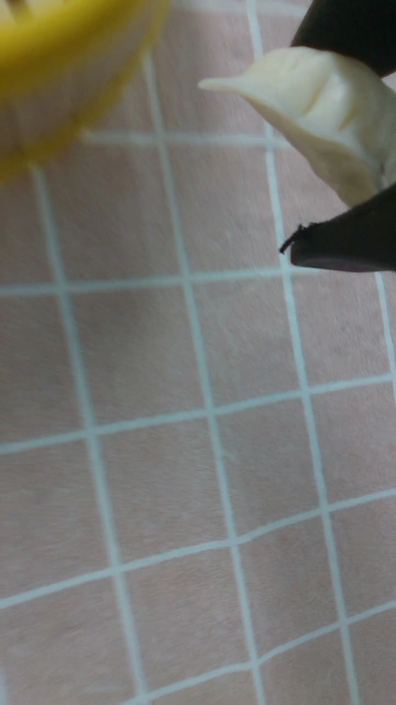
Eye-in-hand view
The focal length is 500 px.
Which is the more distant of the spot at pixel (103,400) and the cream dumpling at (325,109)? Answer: The spot at pixel (103,400).
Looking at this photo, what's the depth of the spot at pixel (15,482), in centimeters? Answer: 16.1 centimetres.
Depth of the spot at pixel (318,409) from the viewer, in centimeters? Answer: 20.0 centimetres.
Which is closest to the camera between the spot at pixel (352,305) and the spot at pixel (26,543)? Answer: The spot at pixel (26,543).
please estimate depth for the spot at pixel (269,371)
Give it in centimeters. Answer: 19.3 centimetres.
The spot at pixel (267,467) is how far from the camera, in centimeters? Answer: 19.3 centimetres.
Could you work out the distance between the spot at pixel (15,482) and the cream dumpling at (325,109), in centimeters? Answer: 13.9 centimetres.
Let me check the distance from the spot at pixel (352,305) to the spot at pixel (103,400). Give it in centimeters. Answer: 10.7 centimetres.
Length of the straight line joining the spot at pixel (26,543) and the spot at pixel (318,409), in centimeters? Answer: 11.7 centimetres.
